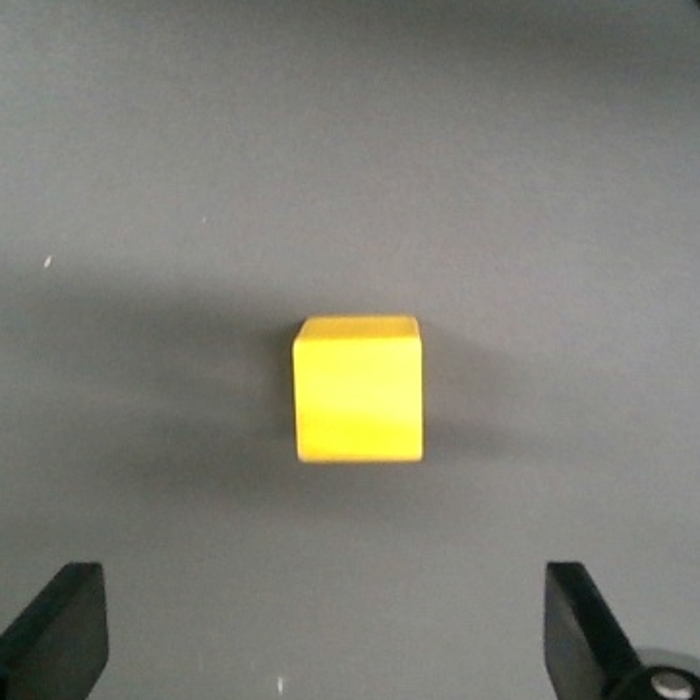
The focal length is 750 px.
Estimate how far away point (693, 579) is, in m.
0.355
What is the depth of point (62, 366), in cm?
34.6
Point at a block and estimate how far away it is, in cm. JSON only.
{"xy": [358, 389], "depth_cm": 29.0}
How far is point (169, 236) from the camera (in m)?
0.334
